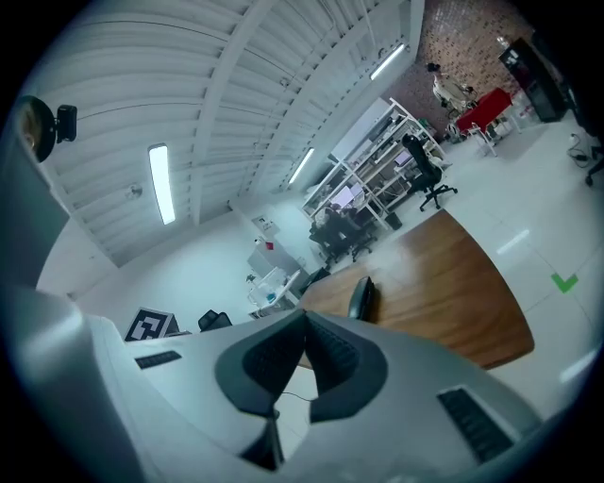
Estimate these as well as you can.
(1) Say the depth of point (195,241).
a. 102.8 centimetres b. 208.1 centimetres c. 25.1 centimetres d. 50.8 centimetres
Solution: b
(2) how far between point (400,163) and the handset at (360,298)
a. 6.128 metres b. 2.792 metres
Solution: b
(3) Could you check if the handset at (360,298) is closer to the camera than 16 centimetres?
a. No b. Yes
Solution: a
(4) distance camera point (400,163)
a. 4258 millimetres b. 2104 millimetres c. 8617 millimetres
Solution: b
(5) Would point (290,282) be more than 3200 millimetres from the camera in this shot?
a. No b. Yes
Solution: a
